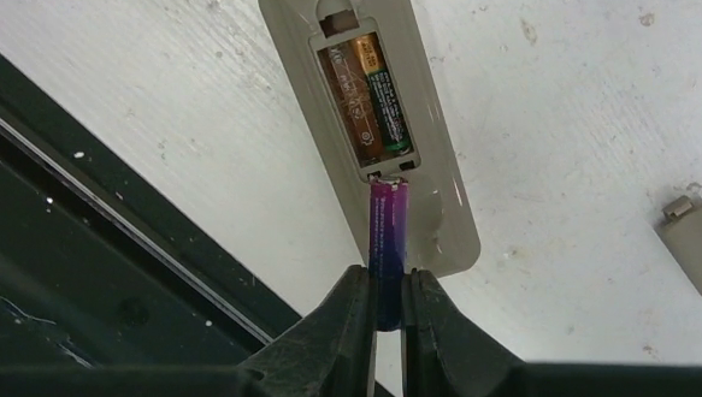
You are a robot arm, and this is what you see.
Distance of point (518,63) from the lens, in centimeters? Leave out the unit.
19.7
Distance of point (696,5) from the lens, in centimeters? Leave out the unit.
18.4
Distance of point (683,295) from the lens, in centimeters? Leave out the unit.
23.8
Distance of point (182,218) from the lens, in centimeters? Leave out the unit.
23.5
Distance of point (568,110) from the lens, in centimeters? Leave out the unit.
20.4
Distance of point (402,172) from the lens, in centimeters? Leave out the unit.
19.4
